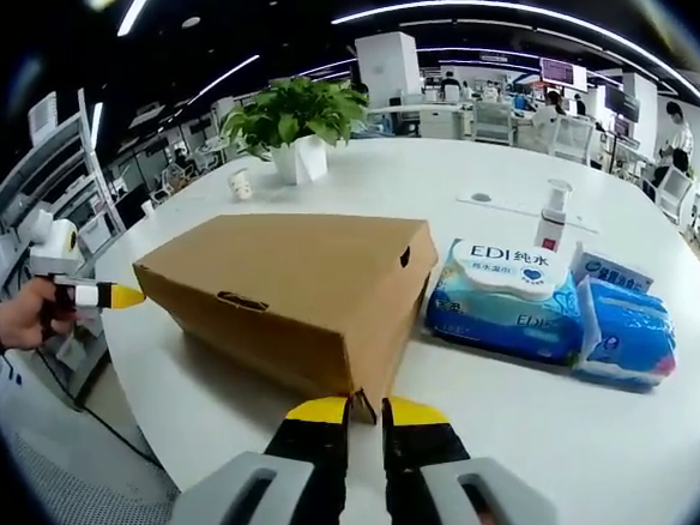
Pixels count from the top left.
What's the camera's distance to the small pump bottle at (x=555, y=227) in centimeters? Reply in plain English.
Roughly 19.8 cm.
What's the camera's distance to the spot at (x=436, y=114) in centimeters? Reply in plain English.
Roughly 254.5 cm.
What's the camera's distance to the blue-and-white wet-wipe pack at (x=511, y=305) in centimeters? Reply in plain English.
Roughly 16.2 cm.
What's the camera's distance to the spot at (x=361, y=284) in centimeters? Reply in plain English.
Roughly 12.0 cm.
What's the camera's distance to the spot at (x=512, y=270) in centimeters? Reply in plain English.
Roughly 17.4 cm.
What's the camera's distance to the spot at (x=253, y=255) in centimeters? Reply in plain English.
Roughly 16.7 cm.
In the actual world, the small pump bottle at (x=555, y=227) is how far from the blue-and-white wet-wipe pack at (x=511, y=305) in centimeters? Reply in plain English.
It's about 12.1 cm.
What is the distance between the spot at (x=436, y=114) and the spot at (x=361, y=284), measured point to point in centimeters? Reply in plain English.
They're about 319.2 cm apart.
